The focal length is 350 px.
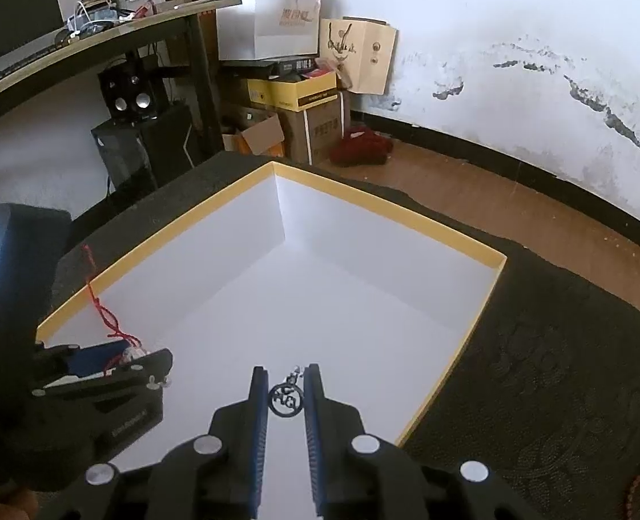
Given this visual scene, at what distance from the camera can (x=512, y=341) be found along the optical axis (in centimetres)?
30.4

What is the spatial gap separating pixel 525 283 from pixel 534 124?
119.5cm

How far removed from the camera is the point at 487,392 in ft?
0.878

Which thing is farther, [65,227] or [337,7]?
[337,7]

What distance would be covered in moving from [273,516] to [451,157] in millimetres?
1600

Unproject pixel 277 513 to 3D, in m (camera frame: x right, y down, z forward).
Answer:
(-0.027, 0.182, 0.203)

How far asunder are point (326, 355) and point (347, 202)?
0.138 m

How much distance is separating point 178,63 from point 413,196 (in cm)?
106.8

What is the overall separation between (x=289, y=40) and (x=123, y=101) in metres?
0.699

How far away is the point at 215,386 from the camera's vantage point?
0.282 meters

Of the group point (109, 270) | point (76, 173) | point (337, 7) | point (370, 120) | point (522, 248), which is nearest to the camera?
point (109, 270)

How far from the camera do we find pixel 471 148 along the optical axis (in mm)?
1418

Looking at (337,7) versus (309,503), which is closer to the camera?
(309,503)

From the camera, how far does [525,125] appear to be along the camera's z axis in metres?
1.196

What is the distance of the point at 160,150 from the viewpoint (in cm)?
98.5

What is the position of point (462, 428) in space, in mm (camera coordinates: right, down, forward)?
(121, 134, 245)

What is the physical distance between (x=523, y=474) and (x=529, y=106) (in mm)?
1406

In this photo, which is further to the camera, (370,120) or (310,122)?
(370,120)

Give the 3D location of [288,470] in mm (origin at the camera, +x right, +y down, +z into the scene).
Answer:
(-21, 158, 228)

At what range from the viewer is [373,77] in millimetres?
1369

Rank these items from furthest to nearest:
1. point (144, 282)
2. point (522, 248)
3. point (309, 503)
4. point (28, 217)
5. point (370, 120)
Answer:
1. point (370, 120)
2. point (522, 248)
3. point (144, 282)
4. point (309, 503)
5. point (28, 217)

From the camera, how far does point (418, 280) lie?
30.9 centimetres

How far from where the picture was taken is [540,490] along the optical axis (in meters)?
0.195
